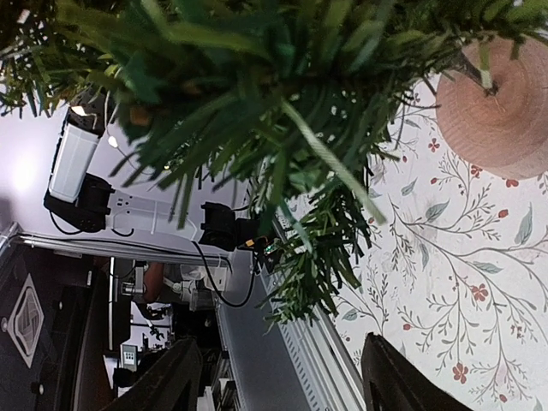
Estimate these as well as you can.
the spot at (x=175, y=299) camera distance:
143.7 centimetres
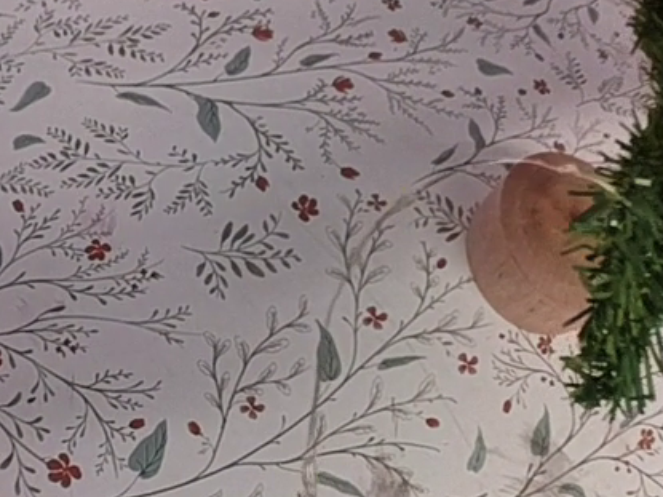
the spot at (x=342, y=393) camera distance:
29.3 centimetres
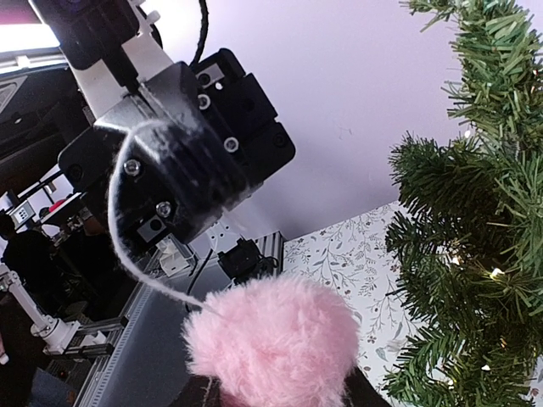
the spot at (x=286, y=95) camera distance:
67.4 centimetres
